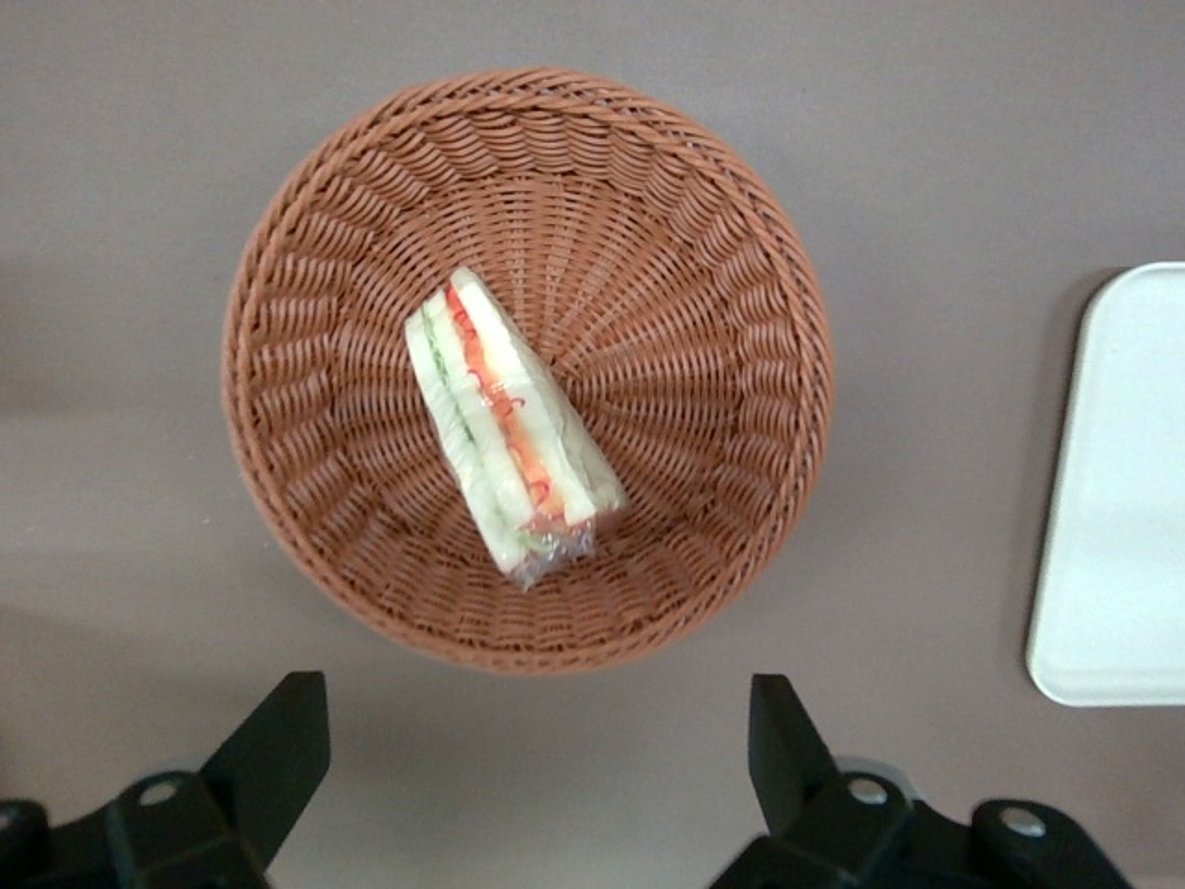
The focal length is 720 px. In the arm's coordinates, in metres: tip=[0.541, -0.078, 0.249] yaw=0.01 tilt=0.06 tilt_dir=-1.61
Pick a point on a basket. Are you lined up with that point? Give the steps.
Basket: pixel (724, 243)
Going straight down, the gripper lands at: (565, 514)
Offset right in the image ≈ 0.075 m
Offset up in the image ≈ 0.107 m
Image right, in the arm's axes = (cos(yaw), sin(yaw)) = (cos(0.01), sin(0.01)) = (1.000, 0.010)
Image up, in the arm's axes = (-sin(yaw), cos(yaw)) = (-0.010, 1.000)
Move = offset right × image right + offset up × image up = 0.075 × (1.000, 0.010) + 0.107 × (-0.010, 1.000) = (0.074, 0.108) m
Goal = tip + move = (0.541, -0.078) + (0.074, 0.108) = (0.615, 0.030) m
Distance to move = √(0.074² + 0.108²) = 0.131 m
Lined up (within 0.02 m)? 0.131 ≥ 0.02, so no
